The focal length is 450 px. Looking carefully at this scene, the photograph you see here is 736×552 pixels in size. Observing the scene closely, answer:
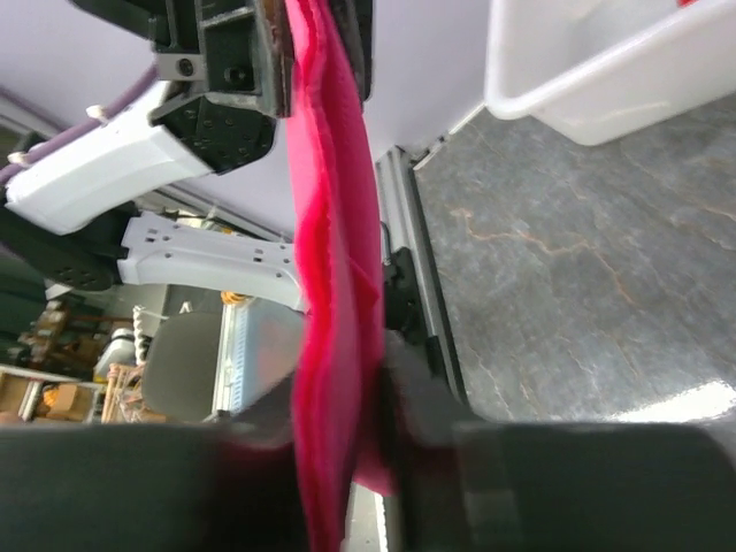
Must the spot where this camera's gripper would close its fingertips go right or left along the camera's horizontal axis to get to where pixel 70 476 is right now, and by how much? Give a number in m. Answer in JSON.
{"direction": "left", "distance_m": 0.019}

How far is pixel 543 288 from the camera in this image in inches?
17.64

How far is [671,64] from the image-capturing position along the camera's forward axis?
33.9 cm

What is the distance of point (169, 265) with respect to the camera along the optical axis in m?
0.439

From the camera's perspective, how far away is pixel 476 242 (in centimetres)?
54.0

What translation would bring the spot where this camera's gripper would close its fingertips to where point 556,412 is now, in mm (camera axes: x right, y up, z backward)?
(170, -99, -246)

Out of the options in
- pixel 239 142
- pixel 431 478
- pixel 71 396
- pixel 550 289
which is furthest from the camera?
pixel 71 396

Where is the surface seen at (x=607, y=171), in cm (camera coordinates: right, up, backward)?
(23.8, 10.3, -43.9)

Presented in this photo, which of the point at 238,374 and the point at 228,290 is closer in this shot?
the point at 228,290

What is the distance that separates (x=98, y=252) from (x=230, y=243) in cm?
12.1

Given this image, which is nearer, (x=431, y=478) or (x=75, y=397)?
(x=431, y=478)

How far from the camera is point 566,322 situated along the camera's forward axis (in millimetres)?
417

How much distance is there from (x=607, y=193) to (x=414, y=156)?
346 mm

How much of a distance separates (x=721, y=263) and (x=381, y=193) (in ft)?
1.580

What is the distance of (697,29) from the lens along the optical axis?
0.303m

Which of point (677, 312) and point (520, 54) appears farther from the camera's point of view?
point (520, 54)

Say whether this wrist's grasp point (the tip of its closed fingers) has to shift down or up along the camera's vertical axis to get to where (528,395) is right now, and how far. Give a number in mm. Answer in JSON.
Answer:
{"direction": "down", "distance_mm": 90}

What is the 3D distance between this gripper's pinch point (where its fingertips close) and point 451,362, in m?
0.375

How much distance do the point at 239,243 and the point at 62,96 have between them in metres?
0.398

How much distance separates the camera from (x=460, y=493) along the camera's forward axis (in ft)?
0.105

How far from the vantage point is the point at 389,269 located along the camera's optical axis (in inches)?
24.38

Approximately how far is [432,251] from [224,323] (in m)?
0.630

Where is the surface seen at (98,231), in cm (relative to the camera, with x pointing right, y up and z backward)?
(-24.7, 4.2, -41.2)

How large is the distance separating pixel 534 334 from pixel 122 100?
0.399 metres

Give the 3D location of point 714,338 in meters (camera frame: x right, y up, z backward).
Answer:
(0.255, -0.045, -0.325)

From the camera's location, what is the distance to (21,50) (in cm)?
57.5

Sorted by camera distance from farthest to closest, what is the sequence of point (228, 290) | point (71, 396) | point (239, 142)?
point (71, 396), point (228, 290), point (239, 142)
